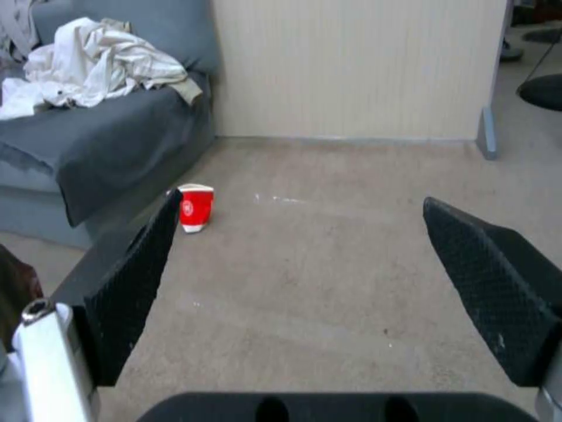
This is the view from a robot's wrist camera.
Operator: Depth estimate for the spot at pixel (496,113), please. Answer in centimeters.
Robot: 129 cm
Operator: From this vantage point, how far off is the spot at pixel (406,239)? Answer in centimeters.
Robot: 77 cm
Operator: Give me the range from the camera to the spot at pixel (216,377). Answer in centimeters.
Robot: 56 cm
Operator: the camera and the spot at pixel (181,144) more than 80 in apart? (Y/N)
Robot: N
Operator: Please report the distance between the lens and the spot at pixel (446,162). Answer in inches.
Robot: 41 in
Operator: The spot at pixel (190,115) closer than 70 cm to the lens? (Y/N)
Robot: N
